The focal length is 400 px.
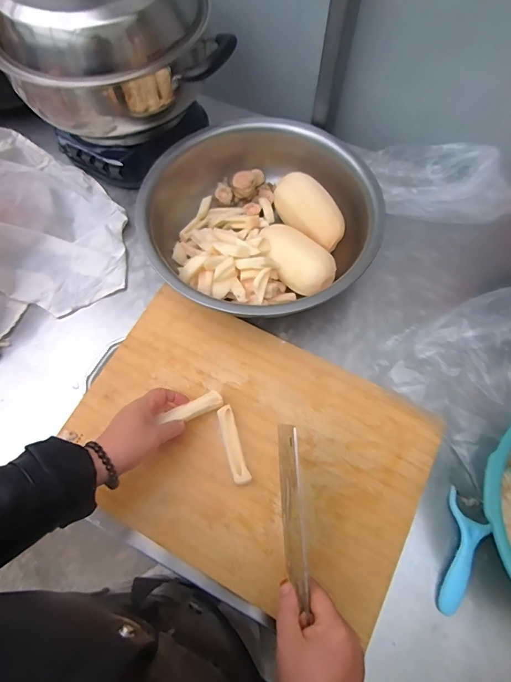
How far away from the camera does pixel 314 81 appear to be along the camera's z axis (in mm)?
743

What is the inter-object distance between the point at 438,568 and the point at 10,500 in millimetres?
500

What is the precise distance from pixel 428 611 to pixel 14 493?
49.8 centimetres

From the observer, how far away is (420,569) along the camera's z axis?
511 millimetres

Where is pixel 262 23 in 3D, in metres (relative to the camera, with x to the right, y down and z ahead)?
(0.014, -0.607, 0.756)

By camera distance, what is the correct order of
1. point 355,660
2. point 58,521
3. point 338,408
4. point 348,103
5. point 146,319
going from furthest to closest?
point 348,103, point 146,319, point 338,408, point 58,521, point 355,660

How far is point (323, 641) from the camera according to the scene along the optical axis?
34.5cm

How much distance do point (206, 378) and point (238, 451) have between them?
4.64 inches

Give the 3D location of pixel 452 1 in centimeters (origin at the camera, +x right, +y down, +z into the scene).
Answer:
(31.3, -53.7, 62.7)

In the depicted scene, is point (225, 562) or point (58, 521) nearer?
point (58, 521)

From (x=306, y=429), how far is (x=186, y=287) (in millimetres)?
266

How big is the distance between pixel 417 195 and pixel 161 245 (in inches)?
18.22

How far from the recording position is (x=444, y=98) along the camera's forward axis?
724 mm

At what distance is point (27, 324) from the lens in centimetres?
65.0

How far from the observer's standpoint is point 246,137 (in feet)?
2.300

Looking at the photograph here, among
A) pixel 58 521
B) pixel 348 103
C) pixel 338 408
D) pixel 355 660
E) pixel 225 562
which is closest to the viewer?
pixel 355 660

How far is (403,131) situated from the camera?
31.01 inches

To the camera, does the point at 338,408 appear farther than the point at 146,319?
No

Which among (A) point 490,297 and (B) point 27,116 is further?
(B) point 27,116

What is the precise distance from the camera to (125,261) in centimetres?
68.2

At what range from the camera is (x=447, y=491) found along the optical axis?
531 millimetres

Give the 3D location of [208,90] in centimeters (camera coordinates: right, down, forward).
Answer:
(-9.8, -52.7, 83.1)

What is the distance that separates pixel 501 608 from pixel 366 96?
0.858 metres
